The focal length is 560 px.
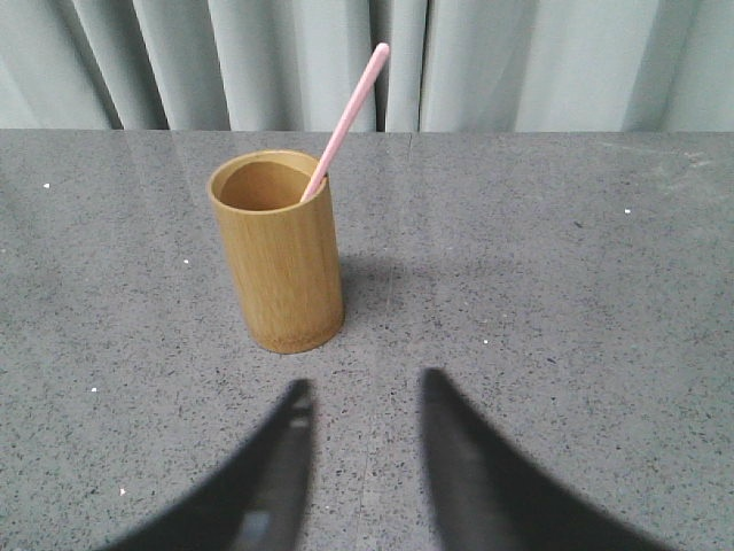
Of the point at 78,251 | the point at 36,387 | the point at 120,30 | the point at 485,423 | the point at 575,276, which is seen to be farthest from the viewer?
the point at 120,30

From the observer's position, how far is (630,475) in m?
0.338

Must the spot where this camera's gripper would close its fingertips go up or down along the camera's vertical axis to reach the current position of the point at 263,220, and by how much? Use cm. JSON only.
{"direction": "up", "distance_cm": 5.7}

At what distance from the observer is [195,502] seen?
7.2 cm

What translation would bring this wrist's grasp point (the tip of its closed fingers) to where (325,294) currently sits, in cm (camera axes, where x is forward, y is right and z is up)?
(28.6, -3.0, 0.9)

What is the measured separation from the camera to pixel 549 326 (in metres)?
0.434

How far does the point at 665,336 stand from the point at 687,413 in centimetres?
6.8

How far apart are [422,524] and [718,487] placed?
173 millimetres

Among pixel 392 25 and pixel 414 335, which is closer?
pixel 414 335

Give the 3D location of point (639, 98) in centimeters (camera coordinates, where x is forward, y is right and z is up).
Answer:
(64.4, 31.2, 18.5)

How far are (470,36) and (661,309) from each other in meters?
0.358

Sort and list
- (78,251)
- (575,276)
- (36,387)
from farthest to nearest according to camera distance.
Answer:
(78,251) > (575,276) > (36,387)

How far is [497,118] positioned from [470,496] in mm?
685

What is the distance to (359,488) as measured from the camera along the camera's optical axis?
1.119ft

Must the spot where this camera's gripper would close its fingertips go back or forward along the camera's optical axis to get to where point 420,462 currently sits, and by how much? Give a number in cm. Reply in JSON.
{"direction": "forward", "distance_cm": 23.5}

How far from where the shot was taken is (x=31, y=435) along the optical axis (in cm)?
38.3

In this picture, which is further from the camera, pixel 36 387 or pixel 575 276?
pixel 575 276

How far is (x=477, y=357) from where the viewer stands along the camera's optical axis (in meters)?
0.414

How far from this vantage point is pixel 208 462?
361 mm

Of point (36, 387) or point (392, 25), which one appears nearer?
point (36, 387)

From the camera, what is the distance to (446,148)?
0.656m

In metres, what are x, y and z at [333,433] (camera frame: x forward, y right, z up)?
(0.371, -0.020, -0.112)

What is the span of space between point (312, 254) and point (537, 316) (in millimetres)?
190

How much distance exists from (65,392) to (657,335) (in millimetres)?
433

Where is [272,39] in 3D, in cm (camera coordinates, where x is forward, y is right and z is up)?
(67.7, -10.8, 26.5)

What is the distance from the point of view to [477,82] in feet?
2.187

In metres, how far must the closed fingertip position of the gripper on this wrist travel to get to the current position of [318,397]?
0.285
